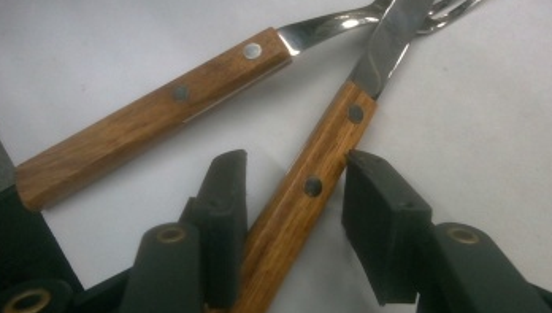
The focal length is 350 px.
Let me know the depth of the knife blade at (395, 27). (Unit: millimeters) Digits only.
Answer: 123
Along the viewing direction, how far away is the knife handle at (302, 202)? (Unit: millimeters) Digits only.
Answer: 103
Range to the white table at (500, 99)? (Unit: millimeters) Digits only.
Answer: 124
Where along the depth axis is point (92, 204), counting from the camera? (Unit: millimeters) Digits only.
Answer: 113
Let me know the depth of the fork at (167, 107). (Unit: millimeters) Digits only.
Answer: 107
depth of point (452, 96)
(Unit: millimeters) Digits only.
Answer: 125
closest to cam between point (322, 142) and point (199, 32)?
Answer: point (322, 142)
